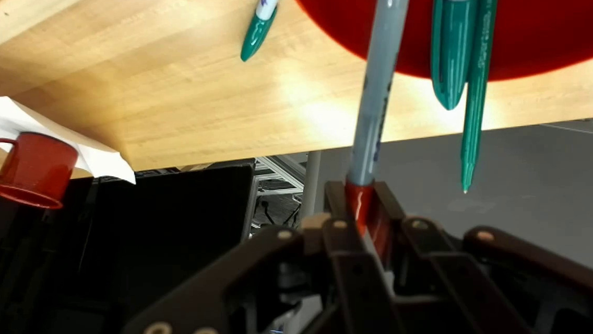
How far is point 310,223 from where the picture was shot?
0.450 ft

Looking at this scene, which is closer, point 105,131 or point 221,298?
point 221,298

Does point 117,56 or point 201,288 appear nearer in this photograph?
point 201,288

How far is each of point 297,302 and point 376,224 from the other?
0.160 feet

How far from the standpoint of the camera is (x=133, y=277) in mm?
992

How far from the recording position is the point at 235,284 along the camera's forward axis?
0.313ft

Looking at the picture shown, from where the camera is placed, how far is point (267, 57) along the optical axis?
0.981 feet

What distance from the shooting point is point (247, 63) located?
12.16 inches

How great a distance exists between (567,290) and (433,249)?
0.107 feet

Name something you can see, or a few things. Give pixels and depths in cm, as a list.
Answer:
- marker (380, 81): 13.2 cm

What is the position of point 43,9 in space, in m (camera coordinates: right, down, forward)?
(-0.190, -0.119, 0.284)

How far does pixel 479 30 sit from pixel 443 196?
1662 millimetres

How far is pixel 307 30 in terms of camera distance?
10.55 inches

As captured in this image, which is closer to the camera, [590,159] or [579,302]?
[579,302]

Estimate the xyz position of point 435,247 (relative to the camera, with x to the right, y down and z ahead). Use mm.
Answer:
(41, 24, 114)

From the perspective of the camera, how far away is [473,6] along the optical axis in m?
0.136

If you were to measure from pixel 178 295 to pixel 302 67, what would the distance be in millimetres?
242

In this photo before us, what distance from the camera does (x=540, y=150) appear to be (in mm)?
1583
